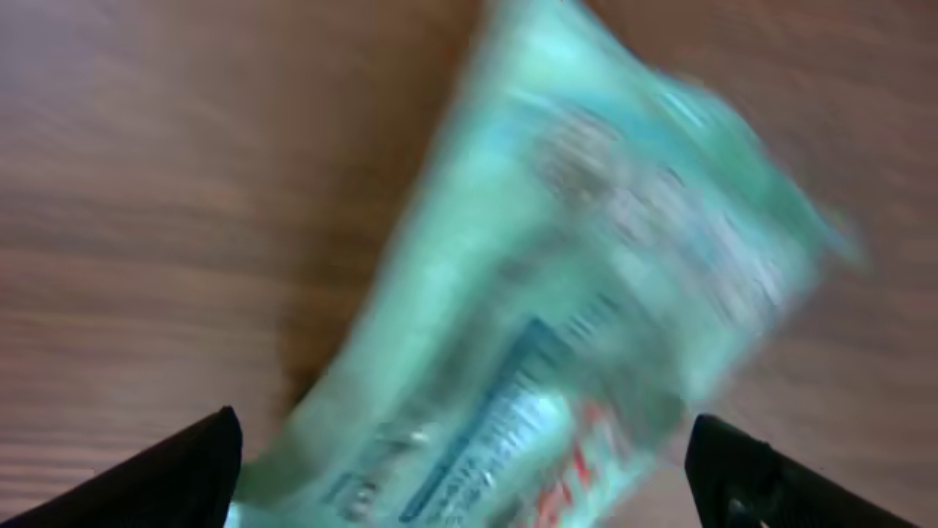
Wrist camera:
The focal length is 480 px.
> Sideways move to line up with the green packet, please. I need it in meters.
right 0.031 m
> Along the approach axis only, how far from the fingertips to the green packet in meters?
0.020 m
